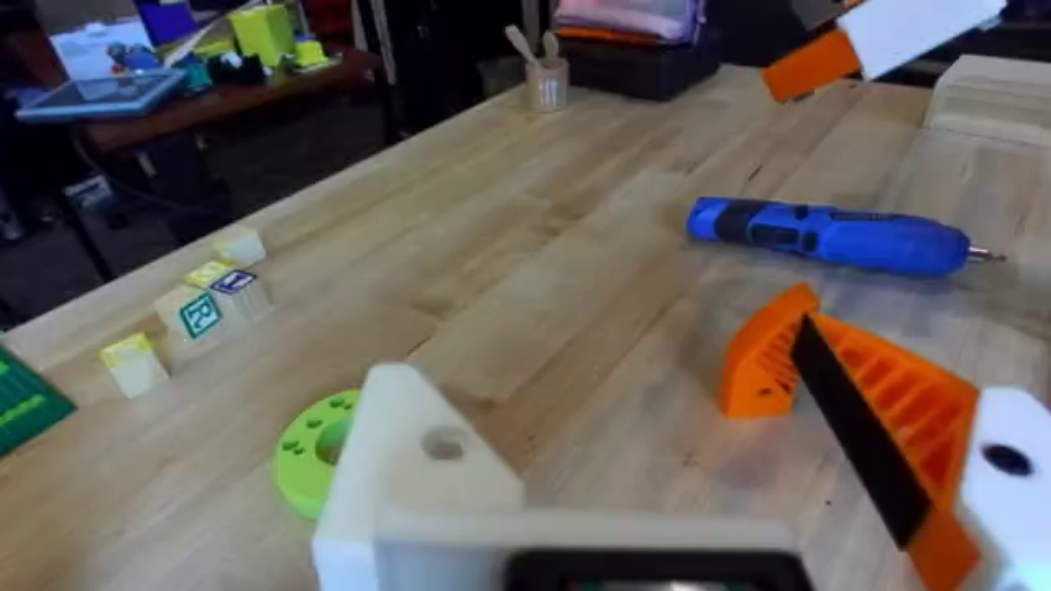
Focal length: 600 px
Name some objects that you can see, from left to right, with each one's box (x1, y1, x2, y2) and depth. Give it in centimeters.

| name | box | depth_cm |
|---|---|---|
| blue tablet | [15, 69, 186, 123] | 138.2 |
| wooden letter block | [100, 333, 169, 397] | 43.5 |
| wooden letter block | [154, 286, 222, 341] | 48.7 |
| wooden letter block | [210, 269, 273, 325] | 49.6 |
| wooden letter block | [213, 225, 268, 269] | 57.0 |
| yellow green box | [228, 5, 296, 67] | 152.3 |
| green plastic ring | [273, 389, 360, 520] | 36.1 |
| wooden utensil cup | [526, 57, 568, 112] | 81.8 |
| black storage bin | [562, 28, 721, 102] | 81.7 |
| blue electric screwdriver | [688, 197, 1005, 276] | 45.7 |
| wooden letter block | [925, 56, 1051, 148] | 66.5 |

